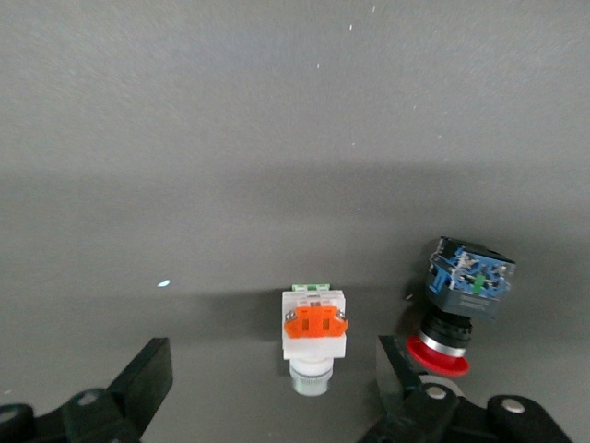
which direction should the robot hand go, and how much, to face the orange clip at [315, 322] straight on 2.0 centimetres to the right; 0.5 centimetres up
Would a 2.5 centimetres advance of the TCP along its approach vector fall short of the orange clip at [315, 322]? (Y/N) Y
